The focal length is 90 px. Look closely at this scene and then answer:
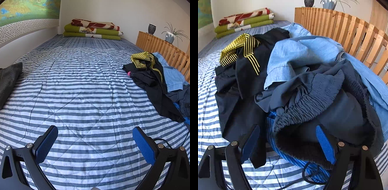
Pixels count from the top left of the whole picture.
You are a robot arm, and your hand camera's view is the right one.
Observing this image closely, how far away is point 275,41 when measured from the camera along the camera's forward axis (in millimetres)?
290

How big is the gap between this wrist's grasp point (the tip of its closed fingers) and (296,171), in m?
0.116

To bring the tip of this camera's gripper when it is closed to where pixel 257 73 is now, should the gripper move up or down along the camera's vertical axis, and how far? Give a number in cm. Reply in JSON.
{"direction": "up", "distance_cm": 10.4}

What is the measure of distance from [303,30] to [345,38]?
0.215 meters

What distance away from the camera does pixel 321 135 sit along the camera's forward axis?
0.087 metres

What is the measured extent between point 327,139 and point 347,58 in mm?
350

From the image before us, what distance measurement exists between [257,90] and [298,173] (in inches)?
8.63

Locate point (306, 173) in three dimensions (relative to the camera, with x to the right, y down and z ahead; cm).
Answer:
(3.2, 16.1, 13.3)

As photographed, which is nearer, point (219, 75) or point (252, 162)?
point (252, 162)

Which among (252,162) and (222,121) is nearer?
(252,162)

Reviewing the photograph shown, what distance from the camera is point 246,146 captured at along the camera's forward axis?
6.1 cm

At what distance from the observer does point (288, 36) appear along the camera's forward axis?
1.148 feet

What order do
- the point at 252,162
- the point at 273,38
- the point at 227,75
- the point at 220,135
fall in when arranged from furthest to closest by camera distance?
the point at 273,38, the point at 227,75, the point at 220,135, the point at 252,162

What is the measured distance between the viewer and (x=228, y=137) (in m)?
0.161

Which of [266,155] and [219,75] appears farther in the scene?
[219,75]

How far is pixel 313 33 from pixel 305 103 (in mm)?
737

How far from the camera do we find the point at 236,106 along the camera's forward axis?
0.196m

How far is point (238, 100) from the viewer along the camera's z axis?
7.80 inches

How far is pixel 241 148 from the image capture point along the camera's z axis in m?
0.055

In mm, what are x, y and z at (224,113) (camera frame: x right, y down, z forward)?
(-179, 45, 184)

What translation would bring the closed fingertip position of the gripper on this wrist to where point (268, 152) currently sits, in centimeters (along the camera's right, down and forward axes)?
(-4.3, 7.8, 3.4)

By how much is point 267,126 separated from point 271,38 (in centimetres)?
32.2

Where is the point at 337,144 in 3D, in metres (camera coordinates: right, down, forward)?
(0.040, 0.043, 0.064)

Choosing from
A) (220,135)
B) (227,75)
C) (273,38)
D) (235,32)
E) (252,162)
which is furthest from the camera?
(235,32)

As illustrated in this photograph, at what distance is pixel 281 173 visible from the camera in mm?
133

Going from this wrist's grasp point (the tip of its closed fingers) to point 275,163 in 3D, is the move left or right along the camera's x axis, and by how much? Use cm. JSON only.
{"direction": "left", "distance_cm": 2.8}

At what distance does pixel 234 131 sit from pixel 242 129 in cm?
2.7
